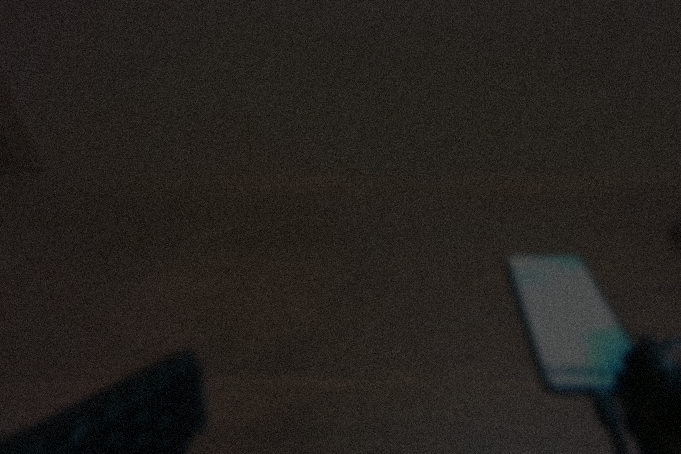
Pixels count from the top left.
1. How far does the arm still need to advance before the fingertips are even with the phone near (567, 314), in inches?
8 inches
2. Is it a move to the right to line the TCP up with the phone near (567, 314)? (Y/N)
Y
